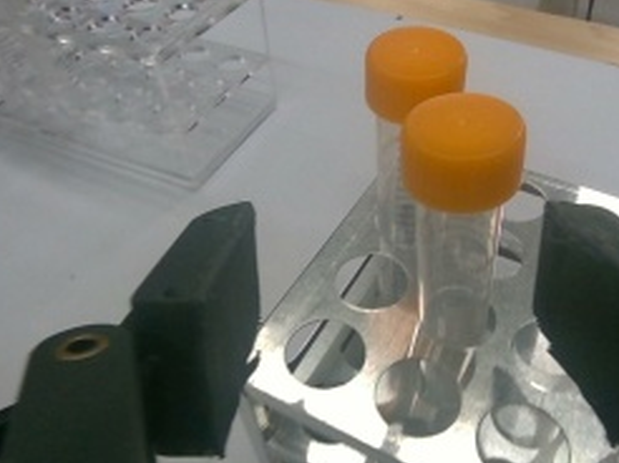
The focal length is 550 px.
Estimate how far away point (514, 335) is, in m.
0.128
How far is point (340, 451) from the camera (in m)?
0.141
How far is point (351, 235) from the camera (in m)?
0.150
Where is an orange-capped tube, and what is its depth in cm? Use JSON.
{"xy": [464, 129], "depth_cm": 8.9}
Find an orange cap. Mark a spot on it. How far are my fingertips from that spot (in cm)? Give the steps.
Where the fingertips would meet: pixel (402, 280), depth: about 11.2 cm
Orange cap: pixel (416, 56), depth: about 10.9 cm
Forward = object depth - fingertip depth = 10.9 - 11.2 = -0.3 cm
Right of the fingertips: about 0.3 cm
Down from the fingertips: about -4.5 cm
Total distance = sqrt(forward^2 + right^2 + down^2) = sqrt((-0.3)^2 + 0.3^2 + (-4.5)^2) = 4.5 cm
